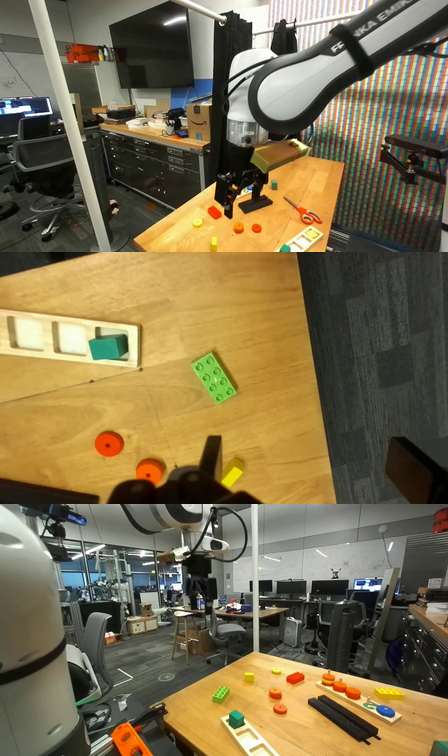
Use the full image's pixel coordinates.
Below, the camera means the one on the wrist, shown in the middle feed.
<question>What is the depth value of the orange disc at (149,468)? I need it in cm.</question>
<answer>44.2 centimetres</answer>
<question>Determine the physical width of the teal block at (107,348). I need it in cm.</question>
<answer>2.9 centimetres</answer>
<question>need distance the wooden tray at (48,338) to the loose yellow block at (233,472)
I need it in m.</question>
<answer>0.295 metres</answer>
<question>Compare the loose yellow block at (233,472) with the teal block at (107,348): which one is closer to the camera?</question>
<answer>The teal block</answer>
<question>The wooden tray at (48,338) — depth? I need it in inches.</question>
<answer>15.1 inches</answer>
